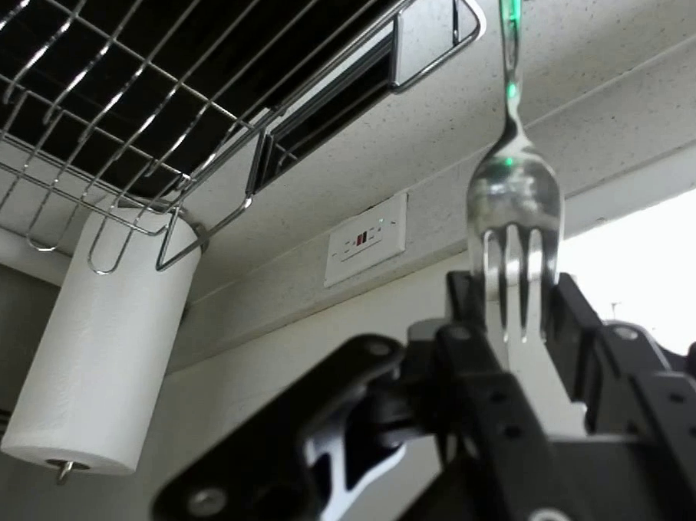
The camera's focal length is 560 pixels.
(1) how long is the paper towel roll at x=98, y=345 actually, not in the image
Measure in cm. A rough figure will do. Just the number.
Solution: 27
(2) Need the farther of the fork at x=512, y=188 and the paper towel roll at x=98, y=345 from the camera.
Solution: paper towel roll
